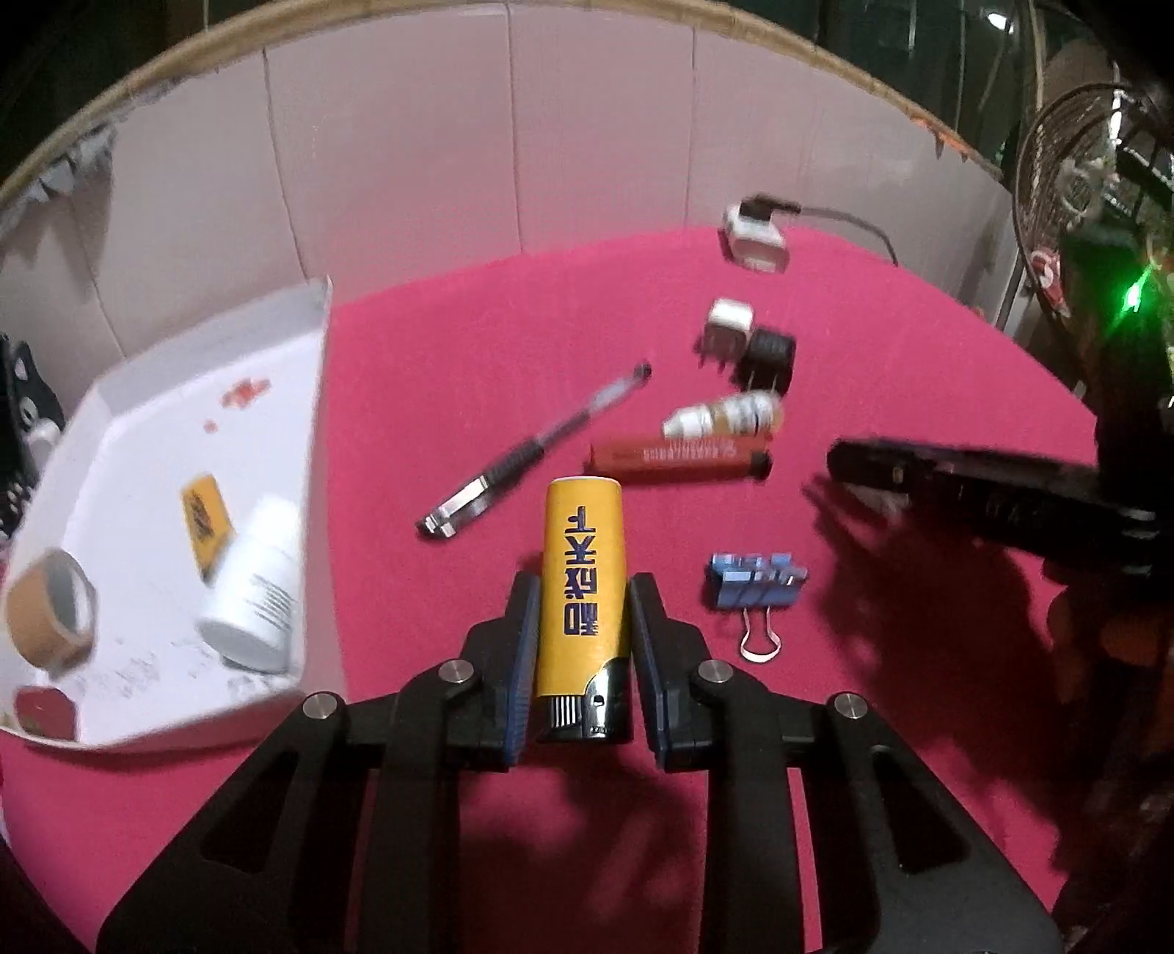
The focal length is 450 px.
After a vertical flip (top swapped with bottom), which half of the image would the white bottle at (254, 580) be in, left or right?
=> Left
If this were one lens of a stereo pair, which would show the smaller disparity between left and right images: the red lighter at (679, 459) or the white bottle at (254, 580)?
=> The red lighter
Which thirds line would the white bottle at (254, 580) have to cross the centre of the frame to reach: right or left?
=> Right
